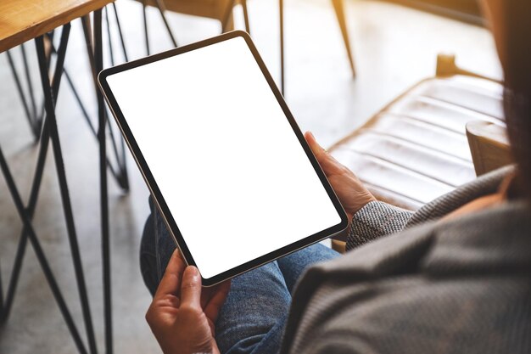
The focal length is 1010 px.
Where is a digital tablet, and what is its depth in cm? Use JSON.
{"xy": [220, 156], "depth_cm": 104.8}
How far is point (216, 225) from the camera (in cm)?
101.6
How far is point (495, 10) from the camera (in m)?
0.73
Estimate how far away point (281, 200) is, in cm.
104.3
